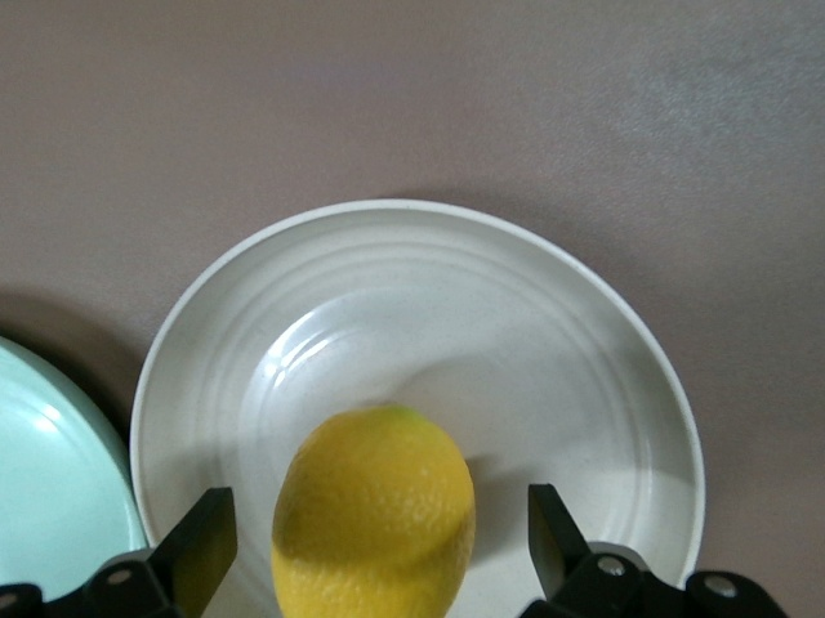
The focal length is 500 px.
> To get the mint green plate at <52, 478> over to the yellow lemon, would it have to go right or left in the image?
right
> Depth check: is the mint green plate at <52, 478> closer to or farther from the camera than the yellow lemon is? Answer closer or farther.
farther
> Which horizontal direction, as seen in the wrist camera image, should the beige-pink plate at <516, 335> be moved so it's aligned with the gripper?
left
